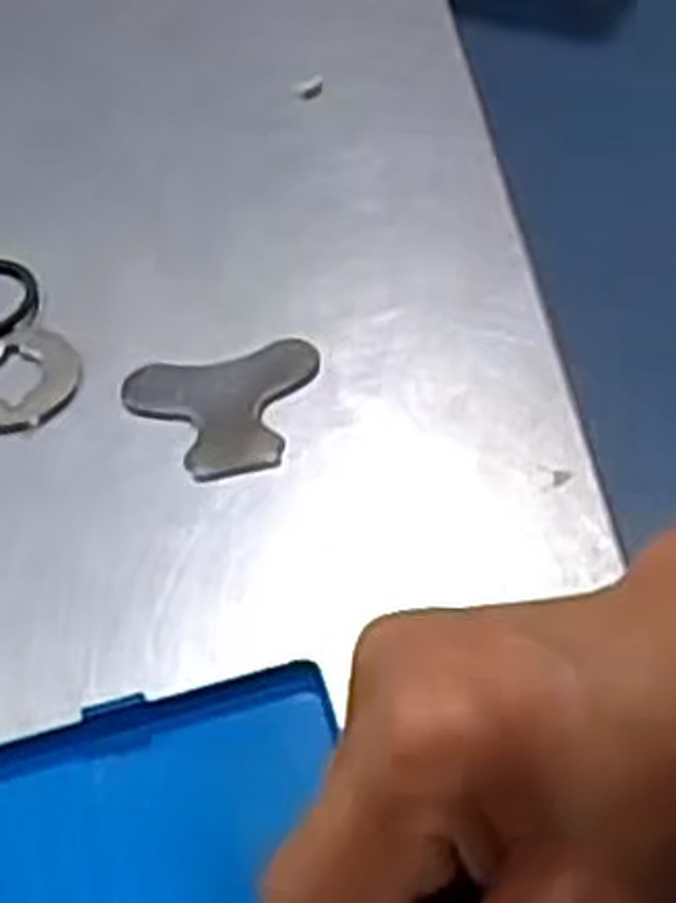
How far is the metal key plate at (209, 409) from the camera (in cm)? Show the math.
Opposite edges: (122, 404), (320, 368)
Physical span ~ 6.2 cm
Span in the image = sqrt((320 - 122)**2 + (404 - 368)**2) = 201 px
Focal length ~ 1380 px
Distance from the camera = focal length * physical span / span in the image = 1380 * 6.2 / 201 = 42.6 cm
